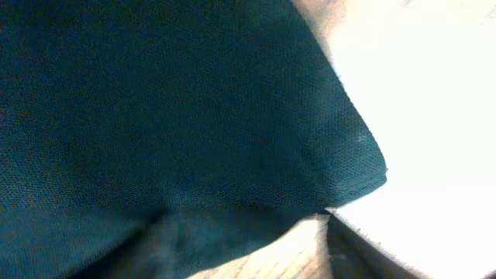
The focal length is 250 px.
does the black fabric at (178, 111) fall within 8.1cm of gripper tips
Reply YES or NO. YES
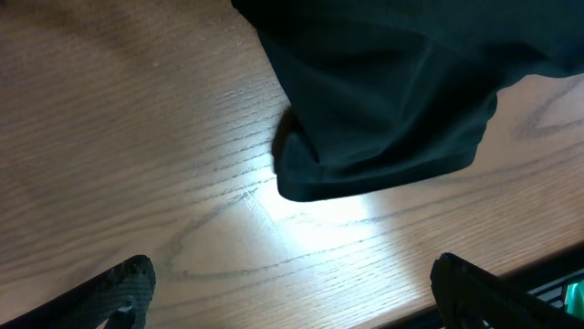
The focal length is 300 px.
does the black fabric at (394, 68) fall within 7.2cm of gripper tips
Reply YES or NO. NO
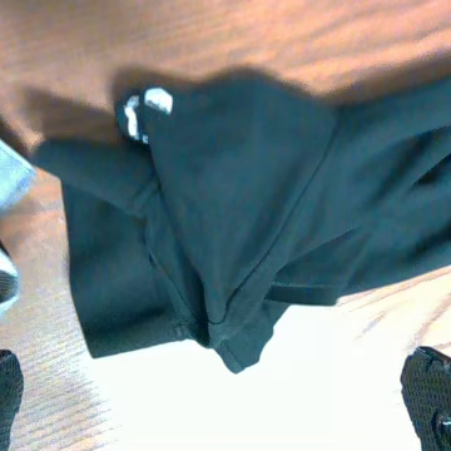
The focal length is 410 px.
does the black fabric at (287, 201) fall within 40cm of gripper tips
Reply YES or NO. YES
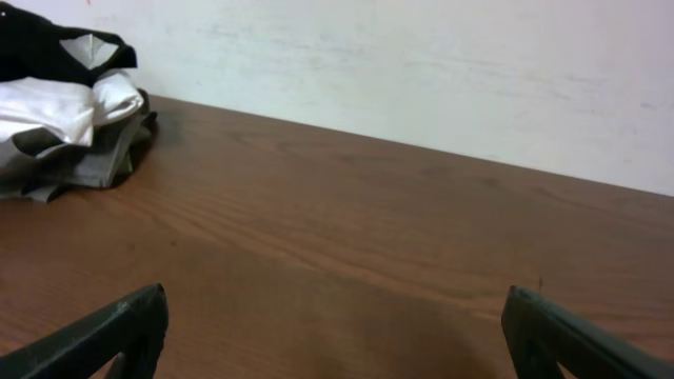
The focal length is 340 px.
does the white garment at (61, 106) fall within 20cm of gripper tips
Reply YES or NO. NO
